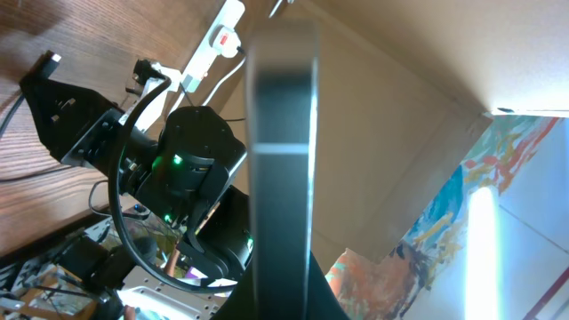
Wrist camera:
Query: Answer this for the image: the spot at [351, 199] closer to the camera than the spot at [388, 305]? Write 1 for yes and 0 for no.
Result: 1
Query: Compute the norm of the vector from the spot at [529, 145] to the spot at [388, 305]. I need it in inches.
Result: 82.7
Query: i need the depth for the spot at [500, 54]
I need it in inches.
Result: 23.1
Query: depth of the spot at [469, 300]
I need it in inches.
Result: 91.4
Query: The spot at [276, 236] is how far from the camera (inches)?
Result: 2.2
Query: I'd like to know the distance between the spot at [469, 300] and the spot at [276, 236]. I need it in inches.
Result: 115.9
